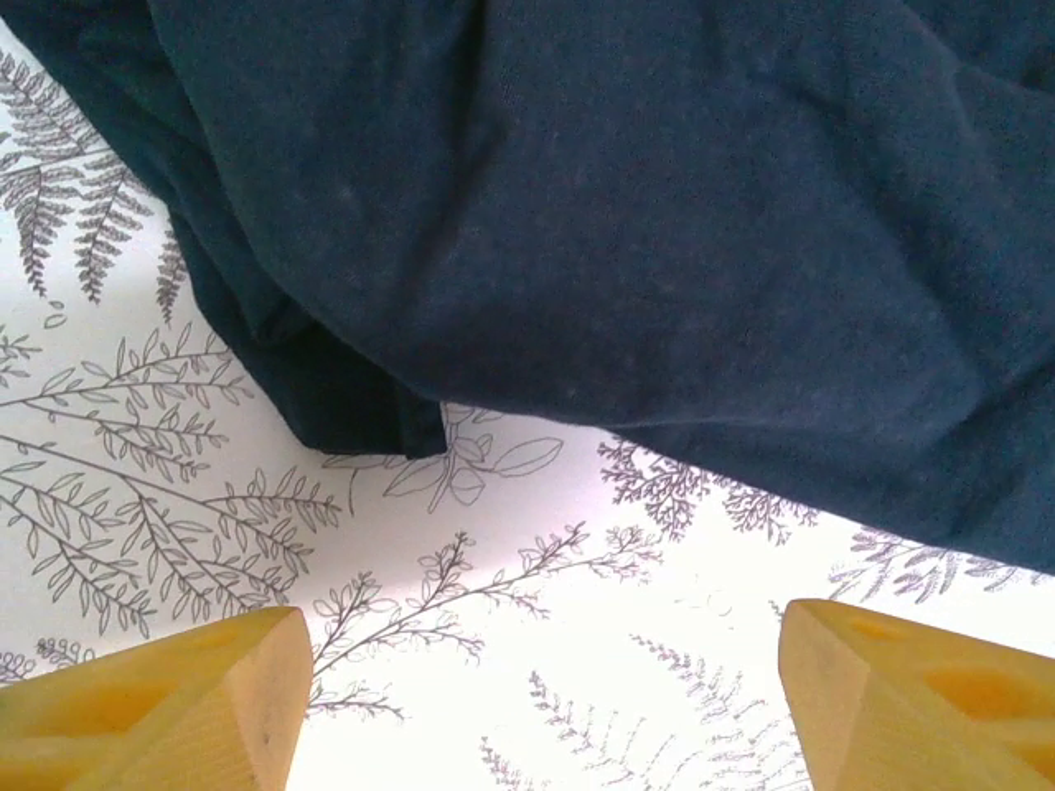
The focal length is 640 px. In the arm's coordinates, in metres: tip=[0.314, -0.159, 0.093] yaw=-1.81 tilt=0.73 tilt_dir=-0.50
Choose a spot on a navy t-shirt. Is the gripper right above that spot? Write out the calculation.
Navy t-shirt: pixel (660, 215)
Spot straight below the gripper: (479, 601)
Error right in the image ≈ 0.039 m
Error up in the image ≈ 0.091 m
Image right, in the arm's axes = (cos(yaw), sin(yaw)) = (cos(-1.81), sin(-1.81)) = (-0.237, -0.972)
Image up, in the arm's axes = (-sin(yaw), cos(yaw)) = (0.972, -0.237)
Move = error right · image right + error up · image up = 0.039 · (-0.237, -0.972) + 0.091 · (0.972, -0.237) = (0.079, -0.059) m
New position = tip + move = (0.314, -0.159) + (0.079, -0.059) = (0.393, -0.218) m
Distance to move = √(0.079² + (-0.059)²) = 0.099 m
Lined up (within 0.02 m)? 0.099 ≥ 0.02, so no
